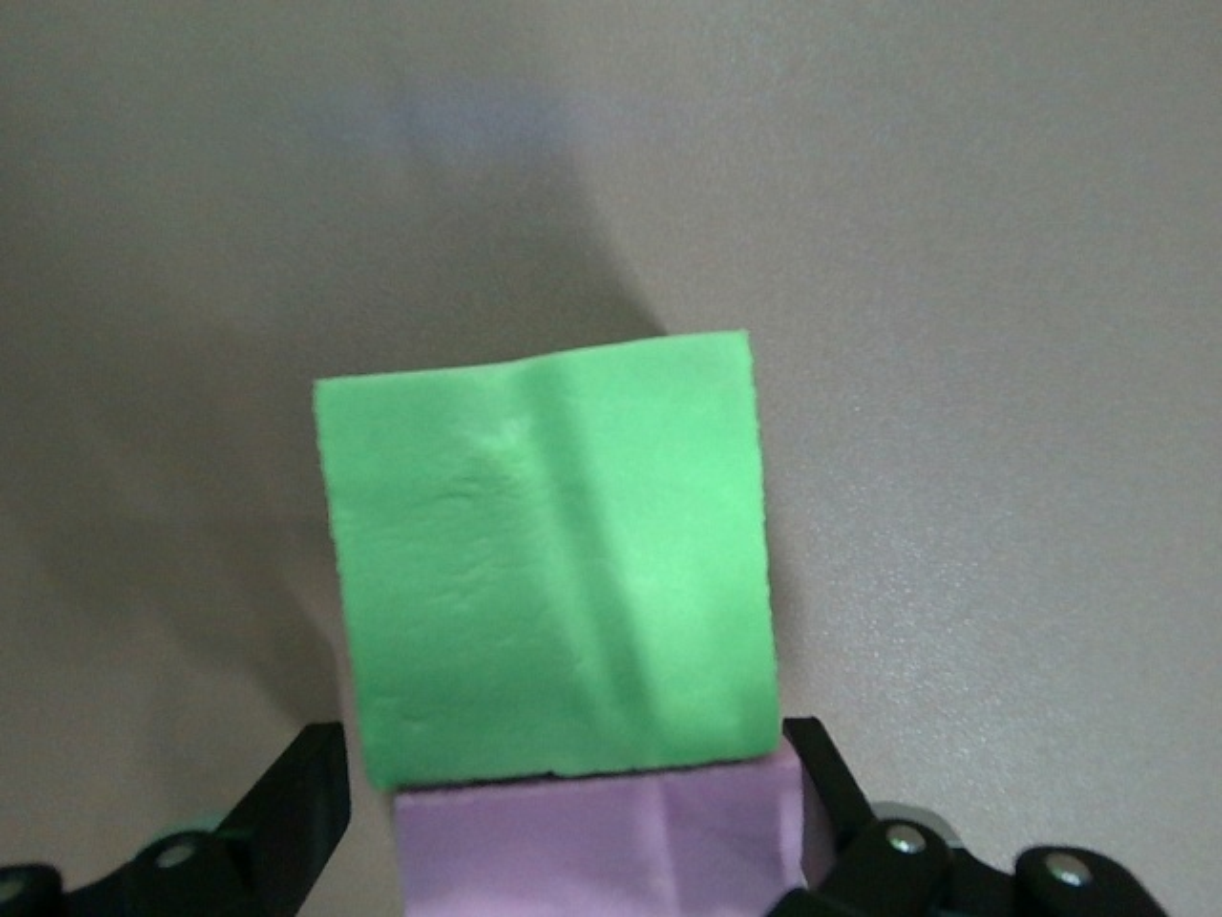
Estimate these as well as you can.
Using the green block at (548, 516) as the anchor, which vertical direction in the image is the pale lilac-pink block at (701, 841)? Answer up or down. -> down
Would the green block at (548, 516) be too wide for fingers opened to 0.04 metres? (yes/no) -> yes
